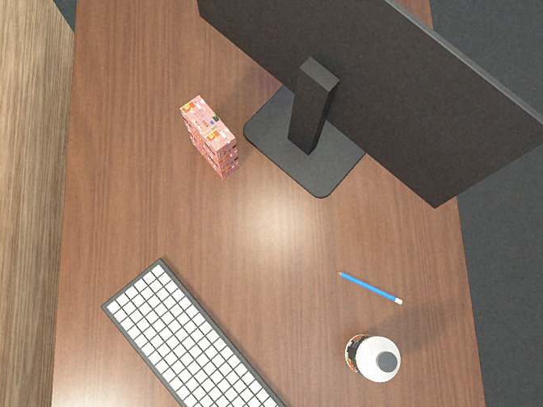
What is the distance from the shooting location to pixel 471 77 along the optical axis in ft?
1.533

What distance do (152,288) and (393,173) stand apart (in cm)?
46.7

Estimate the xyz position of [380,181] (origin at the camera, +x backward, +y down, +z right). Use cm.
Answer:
(-91.5, -4.5, 21.9)

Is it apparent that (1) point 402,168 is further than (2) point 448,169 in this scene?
Yes

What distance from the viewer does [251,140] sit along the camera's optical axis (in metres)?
0.916

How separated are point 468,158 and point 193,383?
1.885 feet

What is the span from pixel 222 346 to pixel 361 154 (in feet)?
1.473

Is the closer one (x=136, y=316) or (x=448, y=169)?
(x=448, y=169)

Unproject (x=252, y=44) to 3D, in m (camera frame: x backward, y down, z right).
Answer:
(-0.768, -0.263, -0.031)

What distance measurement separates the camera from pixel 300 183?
0.899 m

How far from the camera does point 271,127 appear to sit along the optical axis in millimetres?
924

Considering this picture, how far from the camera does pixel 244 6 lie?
27.24 inches

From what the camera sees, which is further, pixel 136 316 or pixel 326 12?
pixel 136 316

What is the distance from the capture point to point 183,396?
2.609 feet

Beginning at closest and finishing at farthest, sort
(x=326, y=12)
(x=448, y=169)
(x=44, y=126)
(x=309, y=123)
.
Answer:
(x=326, y=12), (x=448, y=169), (x=309, y=123), (x=44, y=126)

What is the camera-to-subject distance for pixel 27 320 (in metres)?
0.872

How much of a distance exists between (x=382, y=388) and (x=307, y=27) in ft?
2.042

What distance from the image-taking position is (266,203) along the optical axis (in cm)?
89.7

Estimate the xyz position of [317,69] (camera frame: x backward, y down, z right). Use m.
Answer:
(-0.658, -0.192, 0.065)

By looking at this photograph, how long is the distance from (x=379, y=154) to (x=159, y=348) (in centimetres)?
49.9

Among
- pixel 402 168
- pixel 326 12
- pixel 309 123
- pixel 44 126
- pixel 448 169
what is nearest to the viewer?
pixel 326 12

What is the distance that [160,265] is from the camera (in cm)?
85.0

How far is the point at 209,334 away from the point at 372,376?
288 mm
